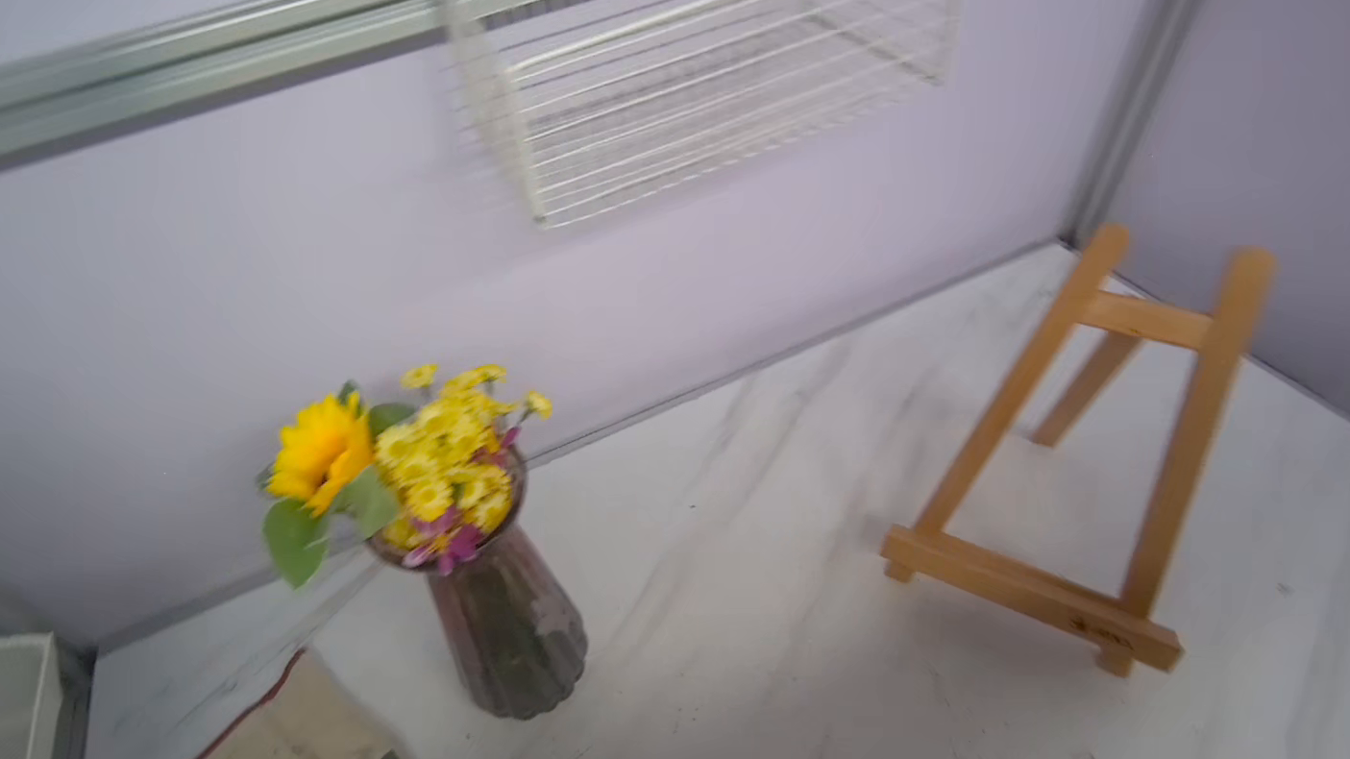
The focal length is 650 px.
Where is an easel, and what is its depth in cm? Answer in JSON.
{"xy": [1089, 613], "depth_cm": 44.6}
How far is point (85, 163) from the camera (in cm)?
39.5
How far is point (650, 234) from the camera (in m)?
0.584
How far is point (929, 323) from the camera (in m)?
0.730
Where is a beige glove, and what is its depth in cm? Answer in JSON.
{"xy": [301, 737], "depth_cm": 50.4}
